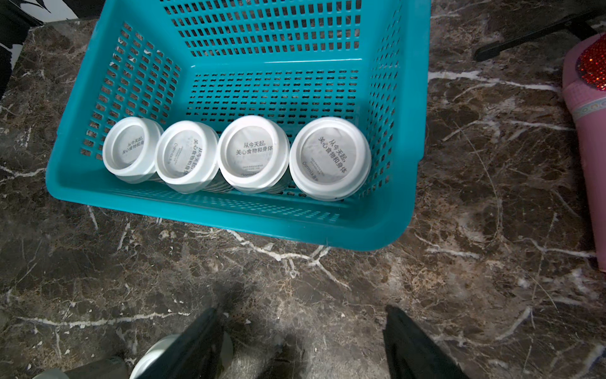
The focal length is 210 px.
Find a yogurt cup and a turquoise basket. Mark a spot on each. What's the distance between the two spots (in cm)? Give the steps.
Yogurt cup: at (331, 158), depth ≈ 19.3 cm
Turquoise basket: at (293, 62), depth ≈ 30.2 cm
Gap across the image ≈ 14.9 cm
Depth gap = 30.2 - 19.3 = 10.9 cm
Straight-line distance = sqrt(gap across the image^2 + depth gap^2) = sqrt(14.9^2 + 10.9^2) = 18.5 cm
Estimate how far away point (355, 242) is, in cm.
14.2
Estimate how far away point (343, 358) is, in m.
0.22
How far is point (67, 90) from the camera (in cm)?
40.9
